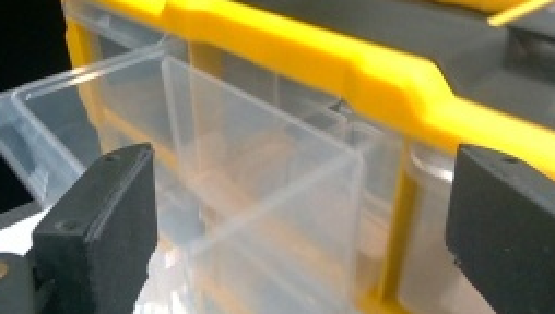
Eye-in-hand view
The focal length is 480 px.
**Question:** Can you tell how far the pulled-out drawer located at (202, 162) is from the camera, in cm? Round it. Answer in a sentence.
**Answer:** From the lens, the pulled-out drawer located at (202, 162) is about 23 centimetres away.

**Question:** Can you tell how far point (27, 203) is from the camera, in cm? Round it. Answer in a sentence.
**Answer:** From the lens, point (27, 203) is about 129 centimetres away.

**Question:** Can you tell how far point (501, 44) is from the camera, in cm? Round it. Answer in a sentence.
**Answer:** From the lens, point (501, 44) is about 17 centimetres away.

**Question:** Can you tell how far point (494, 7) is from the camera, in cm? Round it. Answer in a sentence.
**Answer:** From the lens, point (494, 7) is about 24 centimetres away.

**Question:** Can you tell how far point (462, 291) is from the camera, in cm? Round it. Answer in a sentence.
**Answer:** From the lens, point (462, 291) is about 16 centimetres away.

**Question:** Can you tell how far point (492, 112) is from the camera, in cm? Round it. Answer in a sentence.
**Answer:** From the lens, point (492, 112) is about 14 centimetres away.

